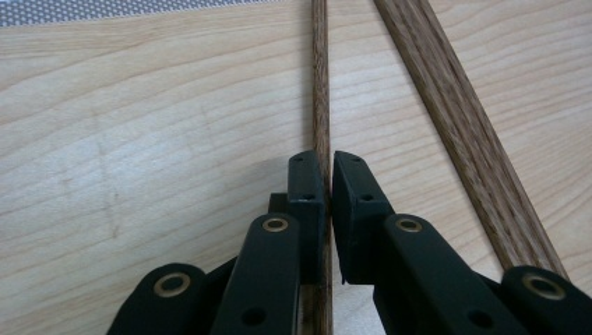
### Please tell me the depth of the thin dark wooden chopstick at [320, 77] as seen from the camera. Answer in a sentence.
I'd estimate 127 millimetres.

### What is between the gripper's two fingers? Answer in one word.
Stick

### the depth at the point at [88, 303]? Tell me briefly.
91 millimetres from the camera.

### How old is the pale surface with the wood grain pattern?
I can't tell its age from a photo.

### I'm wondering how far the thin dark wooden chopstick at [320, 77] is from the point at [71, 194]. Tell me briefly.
Roughly 100 millimetres in a straight line.

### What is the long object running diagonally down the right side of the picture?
It is a long, flat strip that looks like dark brown wood.

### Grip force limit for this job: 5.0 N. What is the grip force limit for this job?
5.0 N

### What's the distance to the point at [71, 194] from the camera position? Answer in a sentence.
It's 99 millimetres away.

